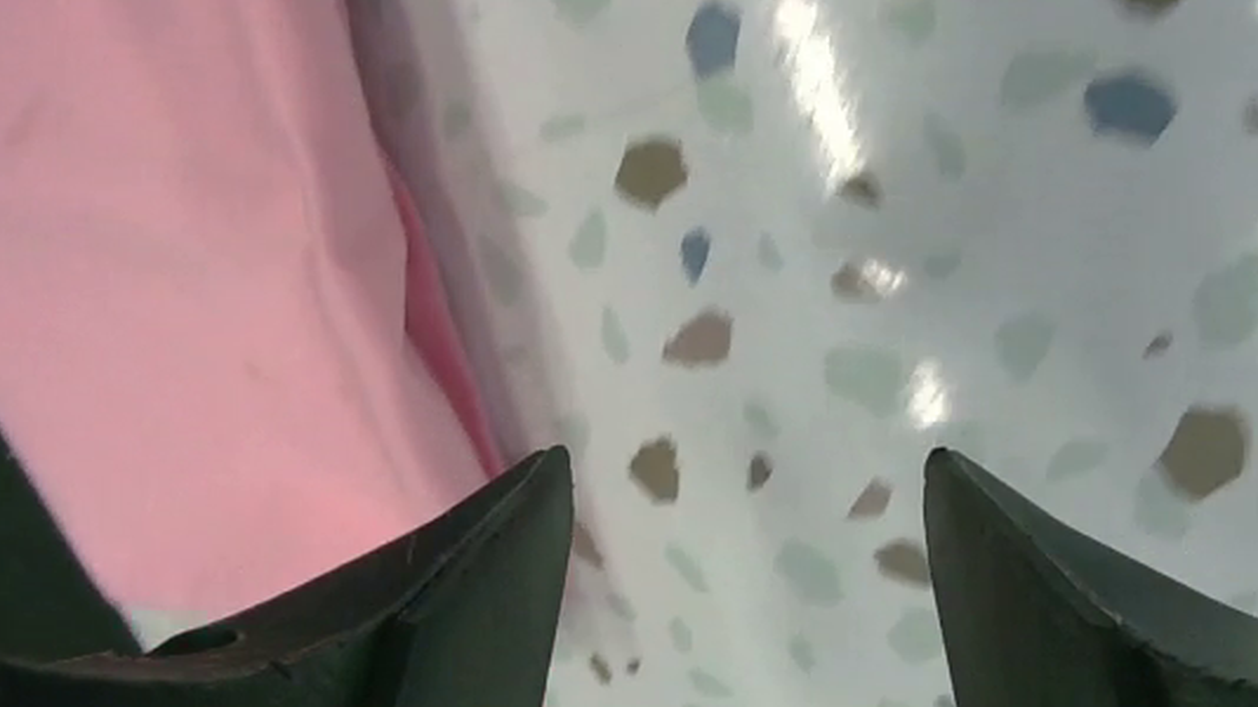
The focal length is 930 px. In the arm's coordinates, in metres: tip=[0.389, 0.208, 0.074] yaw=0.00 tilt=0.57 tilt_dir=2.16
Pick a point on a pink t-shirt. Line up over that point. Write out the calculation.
Pink t-shirt: at (194, 253)
Where the gripper would land: (845, 333)
Gap right in the picture ≈ -0.158 m
Gap up in the picture ≈ 0.010 m
Picture right, in the arm's axes = (cos(yaw), sin(yaw)) = (cos(0.00), sin(0.00)) = (1.000, 0.000)
Picture up, in the arm's axes = (-sin(yaw), cos(yaw)) = (0.000, 1.000)
Move = gap right × picture right + gap up × picture up = -0.158 × (1.000, 0.000) + 0.010 × (0.000, 1.000) = (-0.158, 0.010) m
Goal = tip + move = (0.389, 0.208) + (-0.158, 0.010) = (0.231, 0.218) m
Distance to move = √((-0.158)² + 0.010²) = 0.158 m
Lined up already (within 0.02 m)? 0.158 ≥ 0.02, so no
